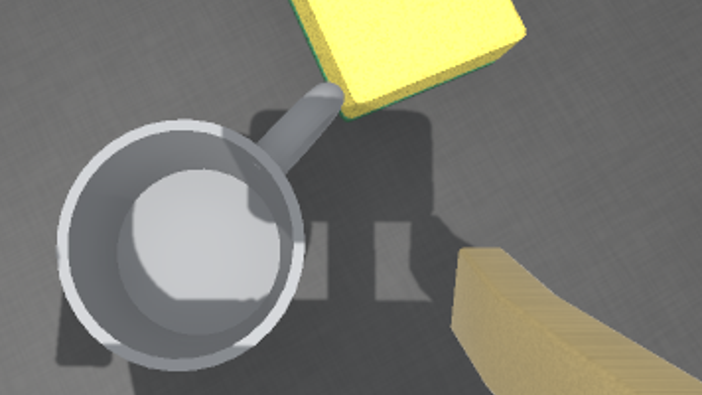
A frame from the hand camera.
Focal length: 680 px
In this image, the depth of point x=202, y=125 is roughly 18.4 cm.
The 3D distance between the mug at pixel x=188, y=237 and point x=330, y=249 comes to 5.4 cm.
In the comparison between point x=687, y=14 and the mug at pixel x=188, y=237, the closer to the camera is the mug at pixel x=188, y=237.
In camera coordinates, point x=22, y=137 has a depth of 24.8 cm.
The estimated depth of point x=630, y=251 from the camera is 27.9 cm.
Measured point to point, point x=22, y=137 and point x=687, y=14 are 27.0 cm apart.
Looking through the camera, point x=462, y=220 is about 27.0 cm away.
